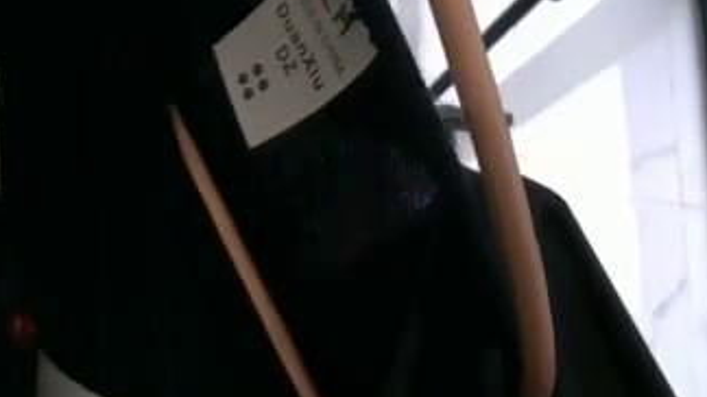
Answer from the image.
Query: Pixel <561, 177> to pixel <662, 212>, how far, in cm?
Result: Approximately 18.5 cm.
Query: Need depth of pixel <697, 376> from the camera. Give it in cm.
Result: Approximately 102.1 cm.
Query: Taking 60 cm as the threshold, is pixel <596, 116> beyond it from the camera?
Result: Yes.
